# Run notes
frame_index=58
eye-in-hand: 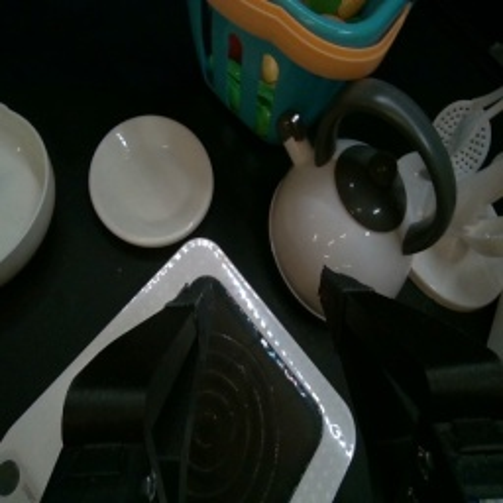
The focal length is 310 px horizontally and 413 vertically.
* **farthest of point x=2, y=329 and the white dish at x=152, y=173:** white dish at x=152, y=173
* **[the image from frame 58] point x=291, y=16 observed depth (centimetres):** 18.5
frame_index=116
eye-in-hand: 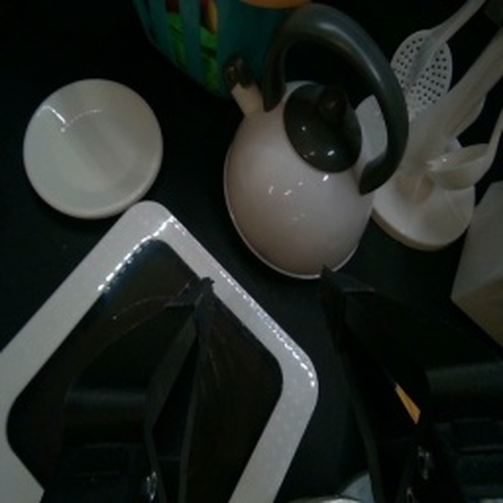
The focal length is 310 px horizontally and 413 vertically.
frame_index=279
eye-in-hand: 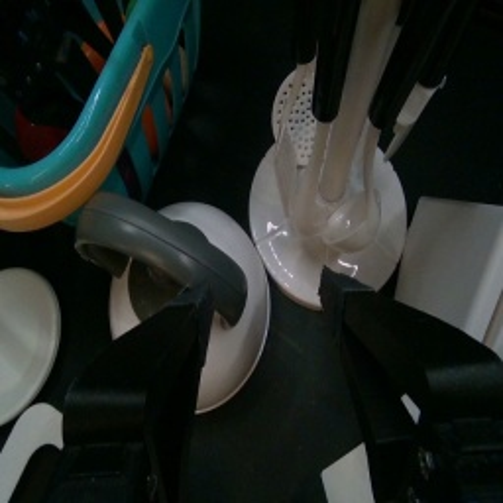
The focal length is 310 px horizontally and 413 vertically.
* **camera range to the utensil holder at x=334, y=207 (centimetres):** 22.1
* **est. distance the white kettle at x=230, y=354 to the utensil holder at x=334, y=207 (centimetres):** 10.6
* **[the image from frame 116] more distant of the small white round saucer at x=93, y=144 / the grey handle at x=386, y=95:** small white round saucer
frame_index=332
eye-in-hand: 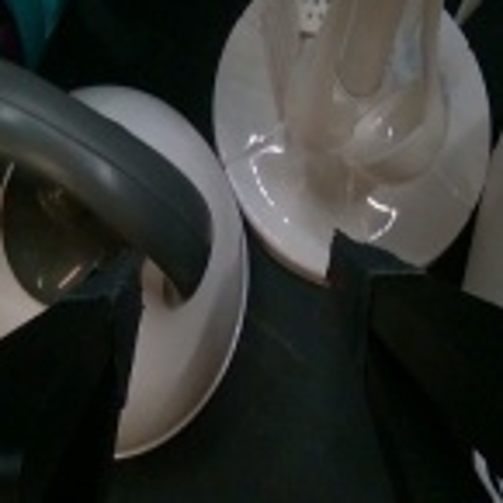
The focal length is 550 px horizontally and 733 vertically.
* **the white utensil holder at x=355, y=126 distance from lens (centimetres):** 22.2
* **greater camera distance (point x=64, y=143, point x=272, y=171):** point x=272, y=171
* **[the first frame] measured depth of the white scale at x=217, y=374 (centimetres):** 19.6
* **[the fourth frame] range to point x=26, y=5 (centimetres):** 23.0
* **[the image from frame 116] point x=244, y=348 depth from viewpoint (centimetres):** 19.3
